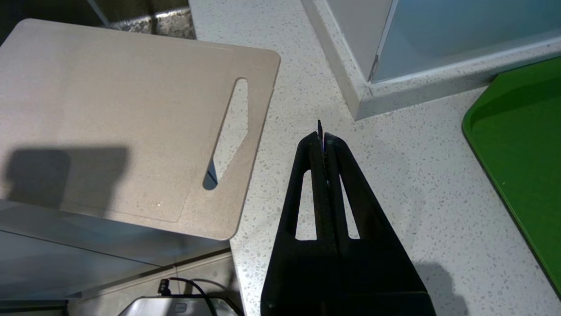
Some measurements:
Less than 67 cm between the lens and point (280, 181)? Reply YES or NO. YES
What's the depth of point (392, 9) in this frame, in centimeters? Approximately 26.2 cm.
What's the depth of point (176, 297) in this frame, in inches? Estimated at 37.3 in.
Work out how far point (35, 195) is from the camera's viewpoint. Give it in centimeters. About 37.3 cm.
